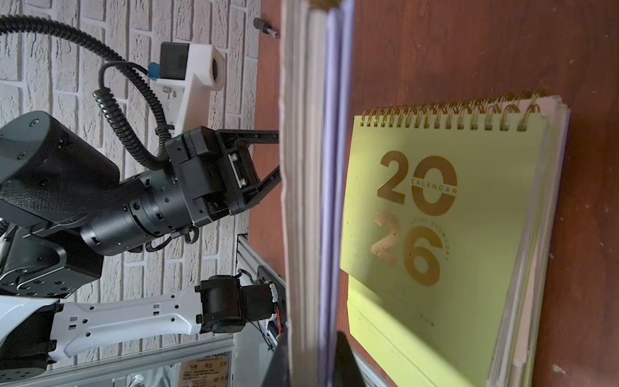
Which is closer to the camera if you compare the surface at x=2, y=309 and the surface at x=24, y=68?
The nearer one is the surface at x=2, y=309.
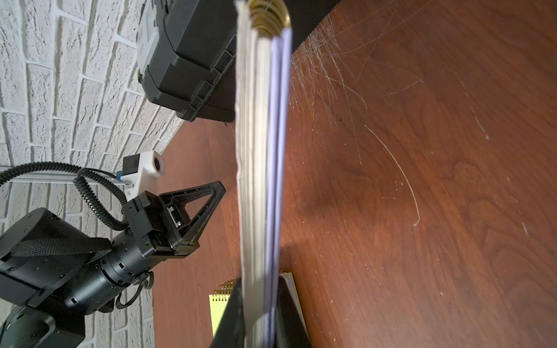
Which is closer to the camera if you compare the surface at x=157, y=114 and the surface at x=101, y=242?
The nearer one is the surface at x=101, y=242.
